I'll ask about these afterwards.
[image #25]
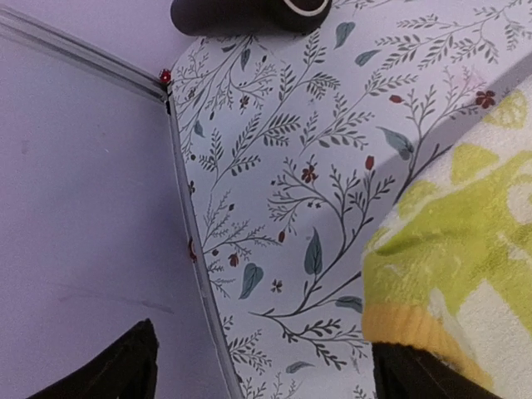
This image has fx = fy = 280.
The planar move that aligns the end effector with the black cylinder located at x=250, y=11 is 1 cm left and 14 cm up.
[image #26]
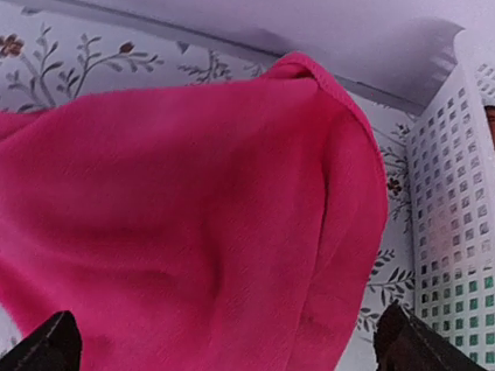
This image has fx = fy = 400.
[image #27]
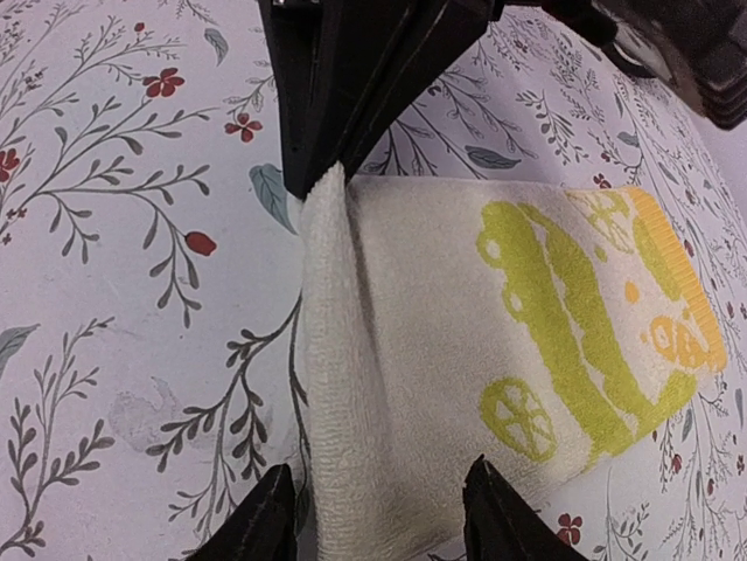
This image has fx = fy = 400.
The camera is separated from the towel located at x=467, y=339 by 14 cm.
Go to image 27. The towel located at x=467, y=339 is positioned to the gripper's right.
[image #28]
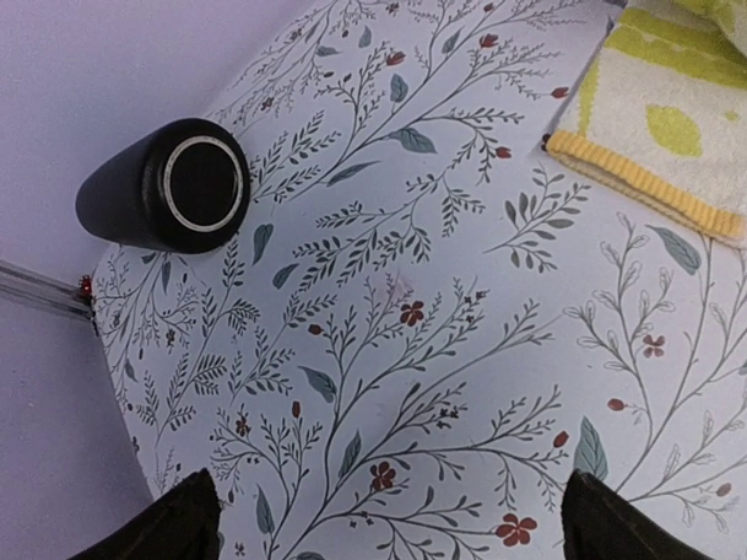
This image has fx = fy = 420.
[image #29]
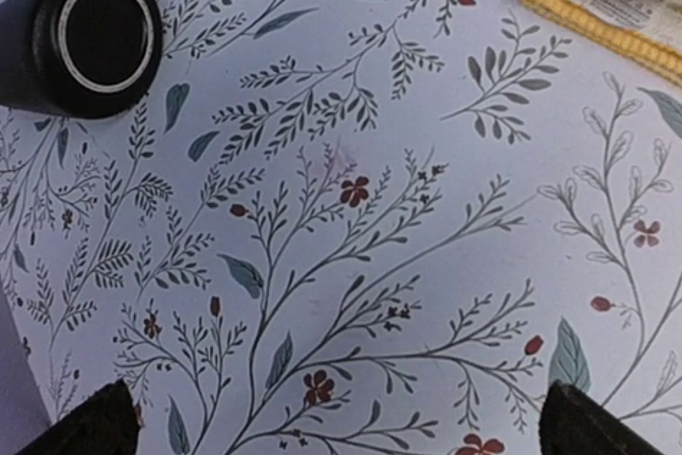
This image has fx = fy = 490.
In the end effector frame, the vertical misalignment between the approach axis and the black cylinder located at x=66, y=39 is 5 cm up.
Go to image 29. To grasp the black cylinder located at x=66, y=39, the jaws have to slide left.
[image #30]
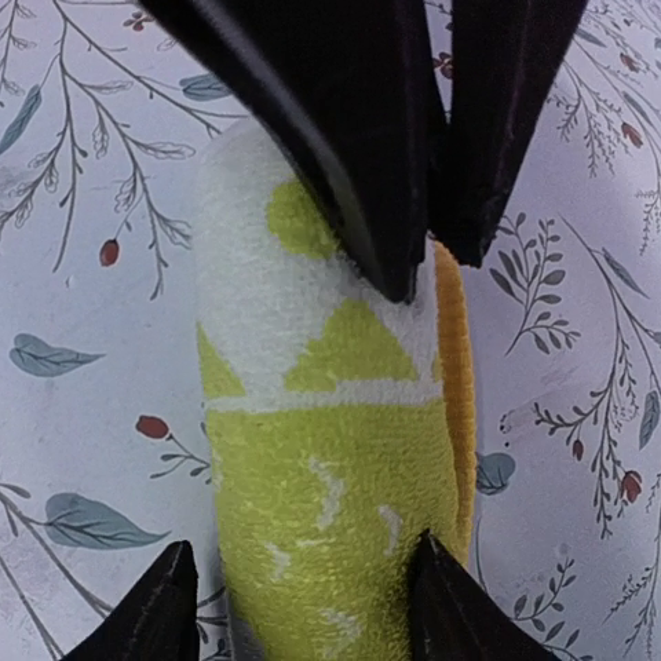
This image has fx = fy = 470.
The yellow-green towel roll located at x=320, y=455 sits 4 cm from the gripper's fingertips.
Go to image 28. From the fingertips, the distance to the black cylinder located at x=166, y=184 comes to 24 cm.
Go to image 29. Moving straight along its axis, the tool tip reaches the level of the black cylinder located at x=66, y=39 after 18 cm.
